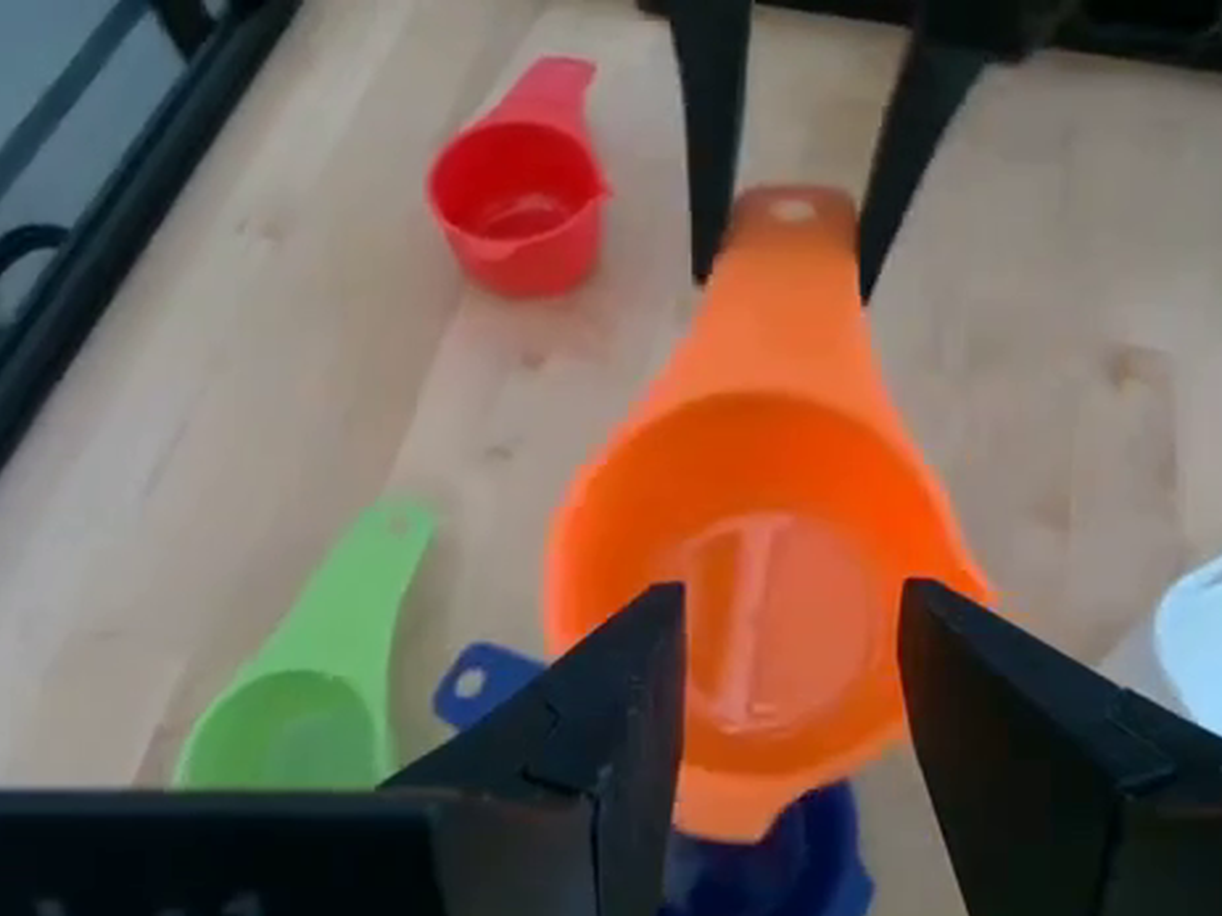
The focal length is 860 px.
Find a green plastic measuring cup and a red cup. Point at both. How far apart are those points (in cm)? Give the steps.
Green plastic measuring cup: at (294, 727), depth ~ 29.8 cm
Red cup: at (515, 186), depth ~ 39.8 cm
Offset in the image plane ~ 23.1 cm
Depth offset = 39.8 - 29.8 = 10.0 cm
Total distance = sqrt(offset in the image plane**2 + depth offset**2) = sqrt(23.1**2 + 10.0**2) = 25.2 cm
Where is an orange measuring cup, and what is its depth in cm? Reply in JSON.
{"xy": [756, 492], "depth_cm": 19.5}
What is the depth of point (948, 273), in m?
0.409
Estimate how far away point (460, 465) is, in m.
0.357
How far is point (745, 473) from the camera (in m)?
0.193
